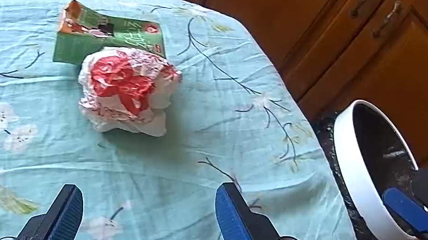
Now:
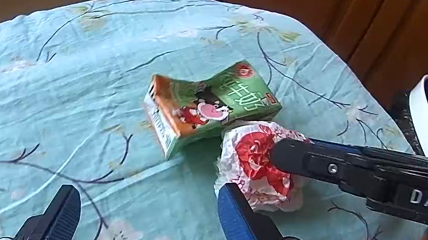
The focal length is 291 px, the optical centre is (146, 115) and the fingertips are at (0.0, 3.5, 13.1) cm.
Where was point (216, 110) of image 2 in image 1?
[101, 34]
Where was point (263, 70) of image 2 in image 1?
[182, 44]
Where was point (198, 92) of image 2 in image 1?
[100, 24]
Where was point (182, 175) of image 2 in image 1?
[69, 89]
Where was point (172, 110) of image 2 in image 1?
[69, 21]
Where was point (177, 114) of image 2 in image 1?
[69, 22]
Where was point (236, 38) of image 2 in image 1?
[169, 16]
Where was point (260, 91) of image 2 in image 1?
[152, 41]
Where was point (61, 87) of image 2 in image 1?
[8, 11]
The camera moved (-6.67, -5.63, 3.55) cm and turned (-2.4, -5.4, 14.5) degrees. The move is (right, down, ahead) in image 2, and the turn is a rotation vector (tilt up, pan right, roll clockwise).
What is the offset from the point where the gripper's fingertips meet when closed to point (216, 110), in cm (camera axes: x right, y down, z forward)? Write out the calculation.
Match in image 1: (101, 34)
Lens distortion: small
With the camera's turn undone = (101, 34) rotated by (2.4, 5.4, -14.5) degrees = (108, 32)
Shift in x = 108 - 216 = -108 px
Pixels from centre = 108 - 146 = -38 px
Depth = (focal length × move right - pixels from centre × move ahead) / shift = (291 × (-6.67) - (-38) × 3.55) / (-108) = (-1940.97 - (-134.9)) / (-108) = -1806.07 / (-108) = 16.7 cm
Right of the camera = (x - centre x) × depth / focal length = (216 - 146) × 16.7 / 291 = 4.0 cm
Down from the camera = (y - centre y) × depth / focal length = (110 - 115) × 16.7 / 291 = -0.3 cm
Offset = (right, down, depth) - fingertips = (4.0, -0.3, 16.7) - (0.0, 3.5, 13.1) = (4.0, -3.8, 3.6) cm
Between the fingers? no
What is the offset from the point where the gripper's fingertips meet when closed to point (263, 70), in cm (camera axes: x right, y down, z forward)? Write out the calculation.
Match in image 1: (182, 44)
Lens distortion: too large to triangulate
Depth ≈ 25.6 cm
Right of the camera ≈ 11.1 cm
Down from the camera ≈ -4.3 cm
Offset = (right, down, depth) - fingertips = (11.1, -4.3, 25.6) - (0.0, 3.5, 13.1) = (11.1, -7.8, 12.5) cm
Between the fingers? no
